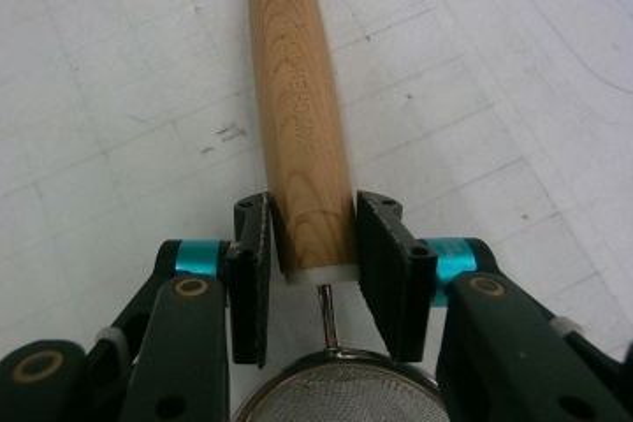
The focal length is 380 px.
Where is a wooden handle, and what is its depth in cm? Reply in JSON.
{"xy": [296, 92], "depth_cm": 10.6}
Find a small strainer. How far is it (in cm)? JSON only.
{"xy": [345, 384], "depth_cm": 8.6}
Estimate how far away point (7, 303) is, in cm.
11.6
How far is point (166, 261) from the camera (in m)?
0.07
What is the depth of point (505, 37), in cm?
12.8
